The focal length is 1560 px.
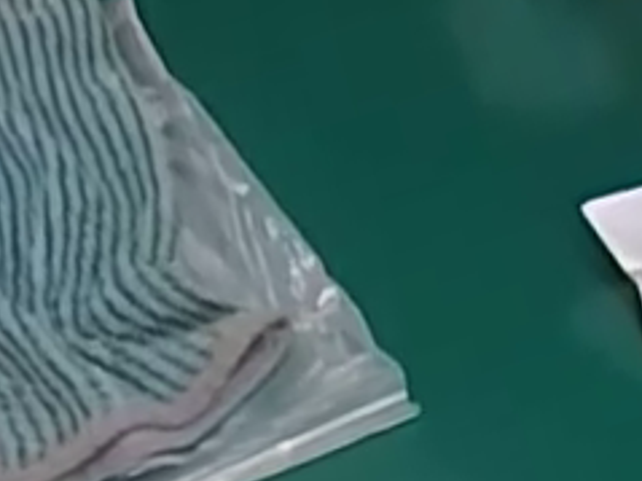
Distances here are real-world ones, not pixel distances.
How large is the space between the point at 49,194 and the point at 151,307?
0.054 meters

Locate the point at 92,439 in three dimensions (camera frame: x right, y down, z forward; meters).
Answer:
(-0.065, 0.057, 0.444)

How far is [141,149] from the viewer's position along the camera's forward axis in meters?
0.524

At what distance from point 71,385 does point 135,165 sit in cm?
9.7

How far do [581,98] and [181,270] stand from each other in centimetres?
21.5

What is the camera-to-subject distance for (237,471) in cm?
44.7

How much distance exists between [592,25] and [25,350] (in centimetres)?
27.2

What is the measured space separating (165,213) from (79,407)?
0.275 feet

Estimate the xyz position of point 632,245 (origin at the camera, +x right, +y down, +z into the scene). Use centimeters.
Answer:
(9.6, 0.2, 48.1)

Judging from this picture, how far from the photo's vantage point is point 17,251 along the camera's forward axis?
49.2cm

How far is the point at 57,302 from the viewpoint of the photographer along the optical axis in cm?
47.9

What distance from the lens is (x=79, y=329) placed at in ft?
1.551

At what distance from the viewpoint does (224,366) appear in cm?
46.5

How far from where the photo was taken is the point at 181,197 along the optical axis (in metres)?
0.516

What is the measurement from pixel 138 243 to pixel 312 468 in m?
0.094

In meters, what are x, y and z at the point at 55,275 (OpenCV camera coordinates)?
(-0.083, 0.011, 0.485)

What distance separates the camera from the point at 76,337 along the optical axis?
47.2cm

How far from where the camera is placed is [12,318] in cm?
46.5
